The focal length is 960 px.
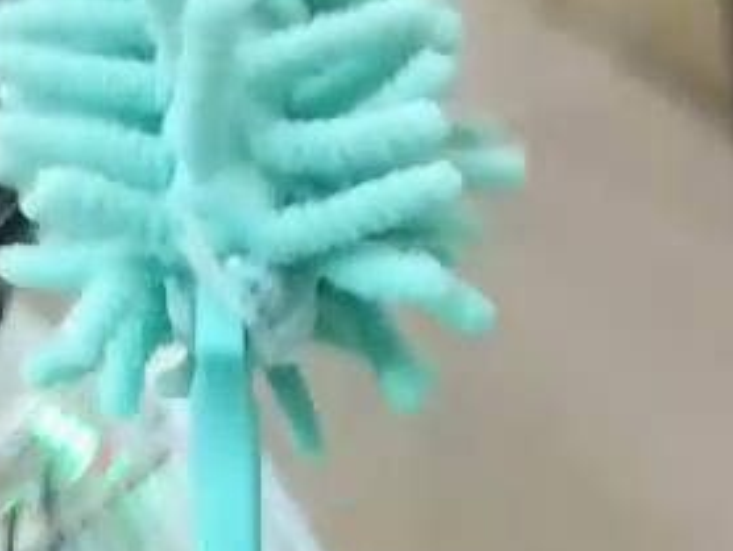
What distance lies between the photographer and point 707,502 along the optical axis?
0.544m

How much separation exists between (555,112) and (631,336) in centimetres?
22.2

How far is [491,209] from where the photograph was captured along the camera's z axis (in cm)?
73.4

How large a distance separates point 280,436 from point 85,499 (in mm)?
311

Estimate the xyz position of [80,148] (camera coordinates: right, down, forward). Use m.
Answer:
(-0.037, -0.017, 0.122)

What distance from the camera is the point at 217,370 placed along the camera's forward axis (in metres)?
0.123

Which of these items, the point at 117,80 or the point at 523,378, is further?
the point at 523,378

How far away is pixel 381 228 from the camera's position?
0.123 m

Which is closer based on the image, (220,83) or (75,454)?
(220,83)

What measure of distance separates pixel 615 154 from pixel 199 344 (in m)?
0.644

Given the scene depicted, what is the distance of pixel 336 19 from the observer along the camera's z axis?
0.122m

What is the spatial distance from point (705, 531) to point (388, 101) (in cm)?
48.6

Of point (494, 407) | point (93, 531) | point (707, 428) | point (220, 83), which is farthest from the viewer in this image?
point (93, 531)

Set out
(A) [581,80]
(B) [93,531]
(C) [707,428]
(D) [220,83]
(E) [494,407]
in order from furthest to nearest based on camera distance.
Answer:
(B) [93,531]
(A) [581,80]
(E) [494,407]
(C) [707,428]
(D) [220,83]

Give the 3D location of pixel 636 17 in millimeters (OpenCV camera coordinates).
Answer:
(240, -228, 798)

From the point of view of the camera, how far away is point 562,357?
638 millimetres

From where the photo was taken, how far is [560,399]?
0.621 meters

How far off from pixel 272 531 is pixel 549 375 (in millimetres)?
218

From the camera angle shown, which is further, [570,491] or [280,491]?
[280,491]

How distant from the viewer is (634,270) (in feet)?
2.152

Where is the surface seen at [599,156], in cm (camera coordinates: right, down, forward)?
(18.2, -9.4, 72.5)

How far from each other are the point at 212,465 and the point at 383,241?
3.7 centimetres

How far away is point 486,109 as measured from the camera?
79.7 centimetres
